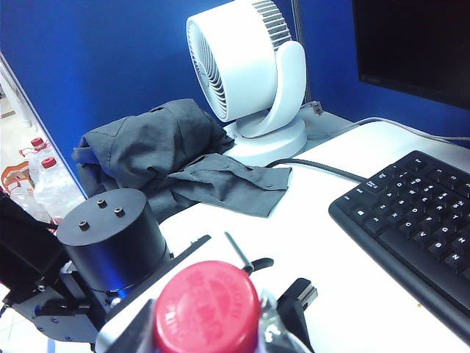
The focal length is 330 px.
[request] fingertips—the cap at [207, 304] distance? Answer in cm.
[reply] Approximately 0.6 centimeters.
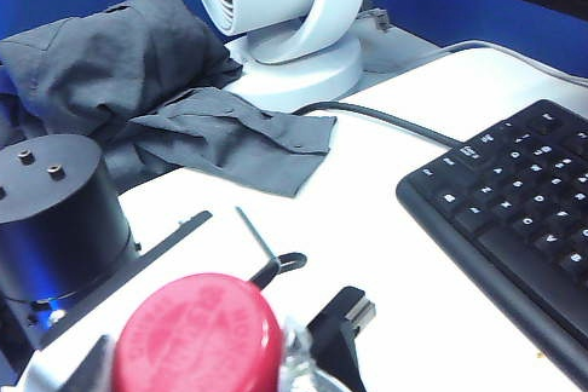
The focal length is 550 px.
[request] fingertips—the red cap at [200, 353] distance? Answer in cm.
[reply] Approximately 0.5 centimeters.
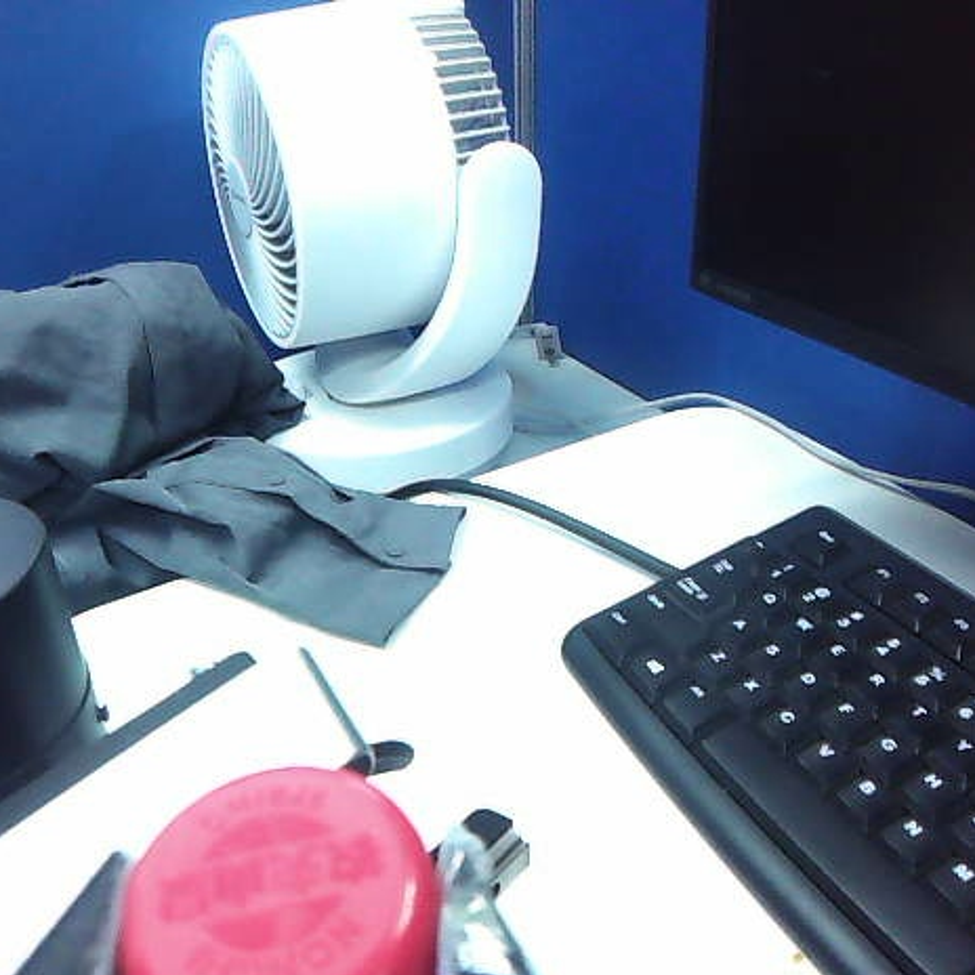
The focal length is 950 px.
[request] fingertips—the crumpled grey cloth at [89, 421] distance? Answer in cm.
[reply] Approximately 44.1 centimeters.
